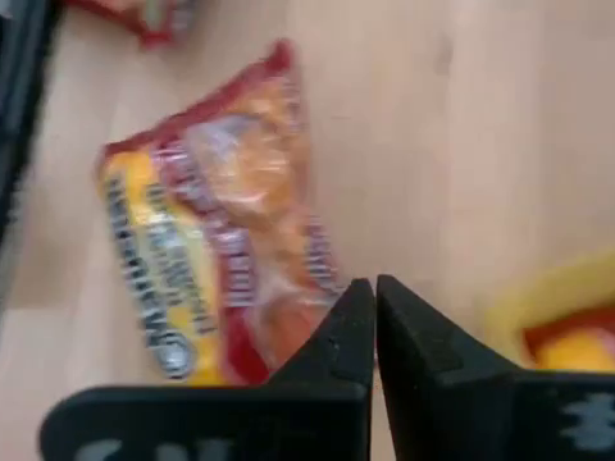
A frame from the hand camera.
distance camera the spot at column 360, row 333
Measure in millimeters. Around 73 mm
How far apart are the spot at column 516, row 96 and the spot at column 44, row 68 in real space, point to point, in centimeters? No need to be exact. Around 27 cm
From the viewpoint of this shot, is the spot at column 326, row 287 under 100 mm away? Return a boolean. False
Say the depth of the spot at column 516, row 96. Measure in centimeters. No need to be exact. Around 21 cm
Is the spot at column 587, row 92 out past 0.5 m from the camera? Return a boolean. False
